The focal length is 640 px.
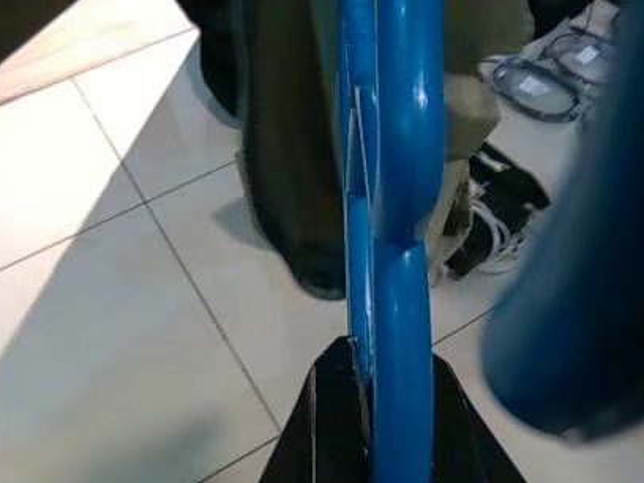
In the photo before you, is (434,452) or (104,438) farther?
(104,438)

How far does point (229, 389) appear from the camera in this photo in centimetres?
91.5

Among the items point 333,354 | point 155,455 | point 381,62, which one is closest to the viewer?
point 381,62

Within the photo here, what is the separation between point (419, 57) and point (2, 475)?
966 mm

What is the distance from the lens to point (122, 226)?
110.6 centimetres

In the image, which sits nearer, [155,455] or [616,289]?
[616,289]

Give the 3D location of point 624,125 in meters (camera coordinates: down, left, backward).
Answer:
(-0.013, -0.035, -0.076)

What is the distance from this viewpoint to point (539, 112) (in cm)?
114.5

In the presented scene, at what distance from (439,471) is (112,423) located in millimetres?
908

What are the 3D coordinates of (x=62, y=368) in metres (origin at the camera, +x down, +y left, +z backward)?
(0.191, 0.390, -0.952)

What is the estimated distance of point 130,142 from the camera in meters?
1.221

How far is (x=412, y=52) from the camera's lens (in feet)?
0.217

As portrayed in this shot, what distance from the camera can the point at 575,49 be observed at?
1.221m

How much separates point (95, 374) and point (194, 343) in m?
0.152

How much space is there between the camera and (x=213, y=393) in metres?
0.913

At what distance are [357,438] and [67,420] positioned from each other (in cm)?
92.9

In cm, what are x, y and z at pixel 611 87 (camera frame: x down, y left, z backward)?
(-1.9, -3.5, -7.9)

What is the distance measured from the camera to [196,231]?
42.67 inches

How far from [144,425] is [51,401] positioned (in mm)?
147

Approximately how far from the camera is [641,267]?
0.075m

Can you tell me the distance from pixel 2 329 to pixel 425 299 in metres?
1.067

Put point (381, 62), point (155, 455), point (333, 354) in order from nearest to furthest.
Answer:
point (381, 62), point (333, 354), point (155, 455)
